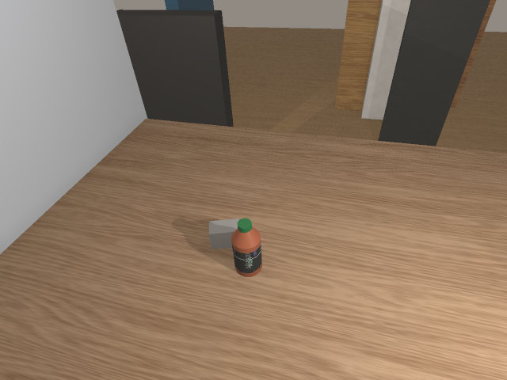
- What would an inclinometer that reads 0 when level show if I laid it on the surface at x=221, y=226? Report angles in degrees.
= 0
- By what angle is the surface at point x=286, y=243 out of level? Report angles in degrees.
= 0
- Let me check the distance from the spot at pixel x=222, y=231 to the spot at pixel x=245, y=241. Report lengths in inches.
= 4.5
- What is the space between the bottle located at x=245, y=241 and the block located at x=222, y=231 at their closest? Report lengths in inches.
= 1.1
